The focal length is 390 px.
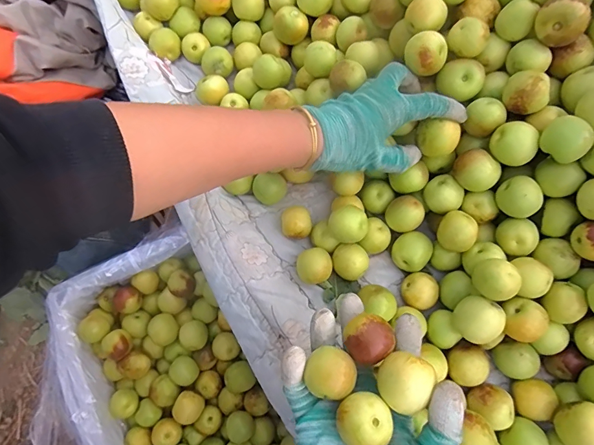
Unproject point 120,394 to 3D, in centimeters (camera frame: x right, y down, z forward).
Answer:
(-23.0, 22.4, 51.2)

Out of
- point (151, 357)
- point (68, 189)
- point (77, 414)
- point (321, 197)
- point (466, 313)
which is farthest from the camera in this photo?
point (151, 357)

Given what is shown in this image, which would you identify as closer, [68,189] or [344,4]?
[68,189]

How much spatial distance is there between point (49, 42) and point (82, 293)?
1.246 ft

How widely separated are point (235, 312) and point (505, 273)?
24.3 centimetres

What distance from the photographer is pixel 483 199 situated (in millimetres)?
370

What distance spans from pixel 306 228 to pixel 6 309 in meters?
0.65

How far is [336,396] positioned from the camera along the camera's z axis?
10.62 inches

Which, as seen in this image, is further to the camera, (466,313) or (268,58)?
(268,58)

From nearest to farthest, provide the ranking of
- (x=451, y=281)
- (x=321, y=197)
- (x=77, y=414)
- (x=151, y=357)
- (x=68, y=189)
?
1. (x=68, y=189)
2. (x=451, y=281)
3. (x=321, y=197)
4. (x=77, y=414)
5. (x=151, y=357)

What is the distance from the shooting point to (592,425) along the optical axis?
308mm

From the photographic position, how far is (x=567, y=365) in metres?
0.35

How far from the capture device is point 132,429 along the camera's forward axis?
1.681 feet

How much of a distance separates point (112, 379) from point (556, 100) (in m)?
0.61

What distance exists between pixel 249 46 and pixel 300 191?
0.18m

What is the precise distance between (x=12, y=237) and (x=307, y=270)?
0.787 ft

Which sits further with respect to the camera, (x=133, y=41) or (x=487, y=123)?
(x=133, y=41)

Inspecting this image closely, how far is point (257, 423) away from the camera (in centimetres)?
51.3

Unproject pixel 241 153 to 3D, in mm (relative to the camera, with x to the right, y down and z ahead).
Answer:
(-39, -49, 280)

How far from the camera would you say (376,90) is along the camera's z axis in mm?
347

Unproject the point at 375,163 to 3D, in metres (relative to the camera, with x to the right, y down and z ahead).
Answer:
(0.069, -0.052, 0.347)

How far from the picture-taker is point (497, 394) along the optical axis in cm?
34.2

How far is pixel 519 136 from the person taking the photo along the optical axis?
1.100ft
